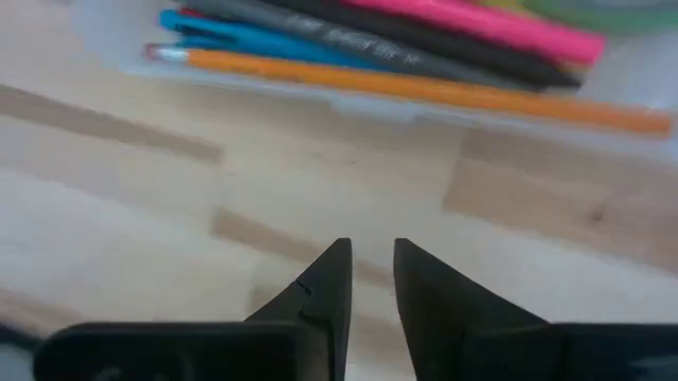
* **the black pen @ <403, 42> distance to camera:** 0.113 meters
* **lens-to-pink marker @ <478, 21> distance:** 0.107 meters
* **measured depth of the blue pen @ <254, 42>:** 0.121 meters
